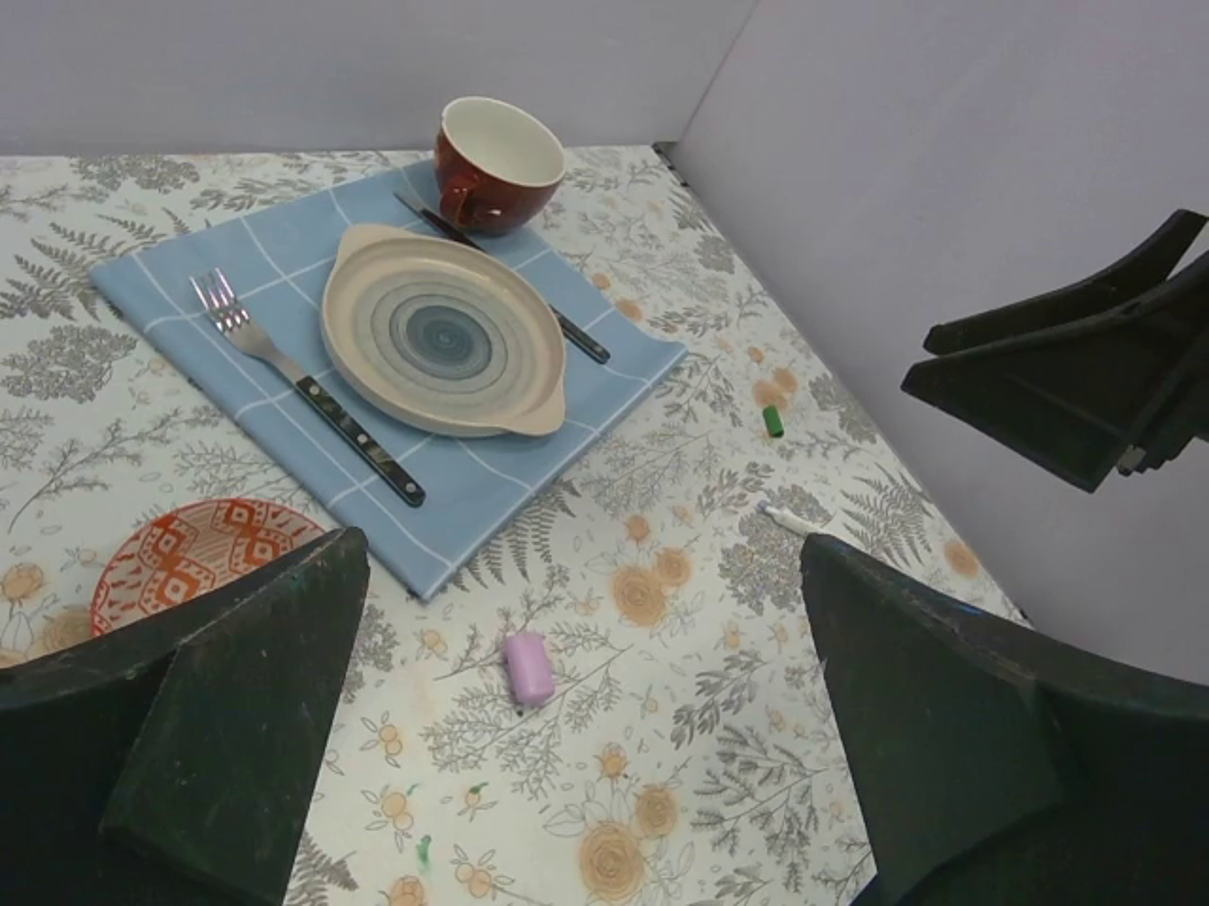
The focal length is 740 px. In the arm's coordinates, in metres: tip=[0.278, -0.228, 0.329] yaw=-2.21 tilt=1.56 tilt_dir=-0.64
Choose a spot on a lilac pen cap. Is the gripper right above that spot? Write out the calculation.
Lilac pen cap: pixel (531, 674)
Spot straight below the gripper: (324, 847)
Error right in the picture ≈ 0.096 m
Error up in the picture ≈ 0.101 m
Picture right, in the arm's axes = (cos(yaw), sin(yaw)) = (cos(-2.21), sin(-2.21)) = (-0.597, -0.803)
Picture up, in the arm's axes = (-sin(yaw), cos(yaw)) = (0.803, -0.597)
Move = error right × picture right + error up × picture up = 0.096 × (-0.597, -0.803) + 0.101 × (0.803, -0.597) = (0.024, -0.137) m
Goal = tip + move = (0.278, -0.228) + (0.024, -0.137) = (0.302, -0.365) m
Length of the move = √(0.024² + (-0.137)²) = 0.139 m
Lined up (within 0.02 m)? 0.139 ≥ 0.02, so no
